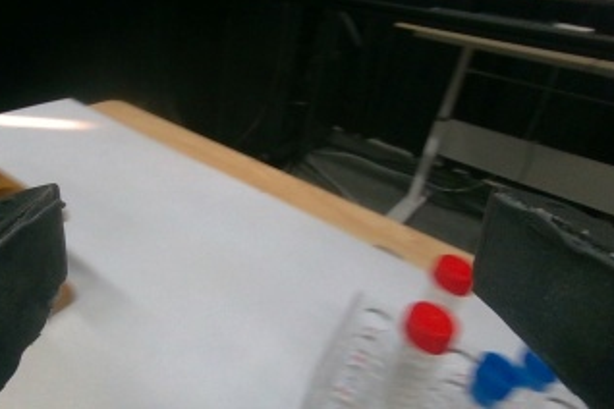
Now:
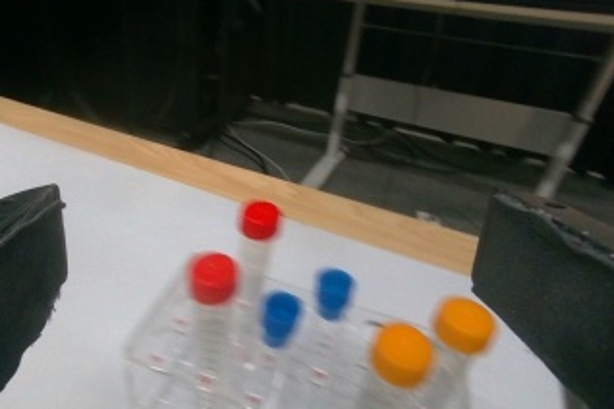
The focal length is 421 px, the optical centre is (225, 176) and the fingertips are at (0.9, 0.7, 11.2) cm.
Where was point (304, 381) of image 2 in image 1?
out of view
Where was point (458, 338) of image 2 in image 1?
out of view
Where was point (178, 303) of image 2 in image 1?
[352, 338]
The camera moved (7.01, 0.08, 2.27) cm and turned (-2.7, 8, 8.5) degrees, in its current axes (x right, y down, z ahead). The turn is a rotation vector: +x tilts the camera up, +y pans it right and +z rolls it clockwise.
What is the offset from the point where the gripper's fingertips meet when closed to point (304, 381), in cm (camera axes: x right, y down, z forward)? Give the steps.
Match in image 1: out of view, so can't triangulate
Estimated depth: about 19.1 cm
Right of the camera = (x - centre x) * depth / focal length = (304 - 225) * 19.1 / 421 = 3.6 cm
Down from the camera = (y - centre y) * depth / focal length = (381 - 176) * 19.1 / 421 = 9.3 cm
From the fingertips = (right, down, depth) - fingertips = (3.6, 9.3, 19.1) - (0.9, 0.7, 11.2) = (2.7, 8.6, 7.9) cm
Is that point where the fingertips would close? no
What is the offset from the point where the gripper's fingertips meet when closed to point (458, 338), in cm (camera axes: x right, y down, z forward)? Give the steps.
Match in image 1: out of view, so can't triangulate
Estimated depth: about 15.9 cm
Right of the camera = (x - centre x) * depth / focal length = (458 - 225) * 15.9 / 421 = 8.8 cm
Down from the camera = (y - centre y) * depth / focal length = (338 - 176) * 15.9 / 421 = 6.1 cm
From the fingertips = (right, down, depth) - fingertips = (8.8, 6.1, 15.9) - (0.9, 0.7, 11.2) = (7.9, 5.4, 4.7) cm
Is that point where the fingertips would close? no
